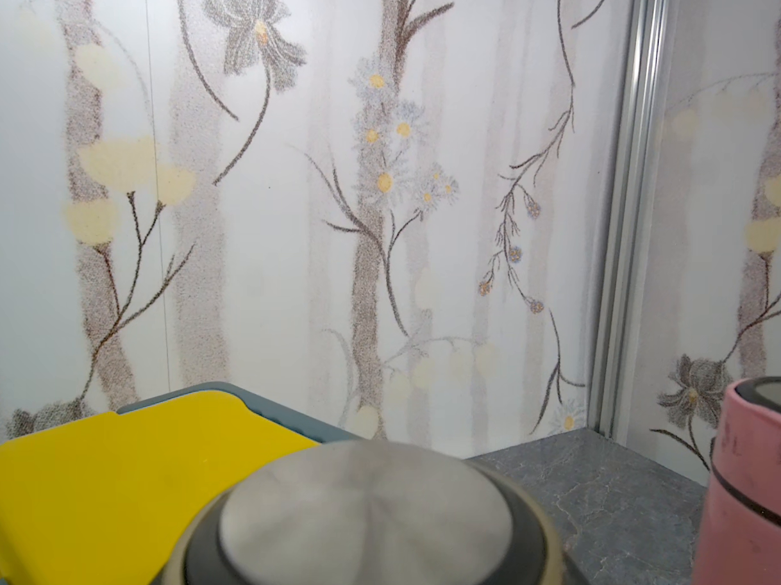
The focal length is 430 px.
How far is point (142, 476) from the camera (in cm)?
20.2
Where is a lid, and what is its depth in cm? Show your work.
Pixel: (369, 553)
Endpoints: (187, 553), (545, 553)
Span in the image = 545 - 187 = 358 px
True span ≈ 6.0 cm
Depth = focal length * true span / span in the image = 430 * 6.0 / 358 = 7.2 cm
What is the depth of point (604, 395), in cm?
65.0
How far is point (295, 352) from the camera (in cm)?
45.6
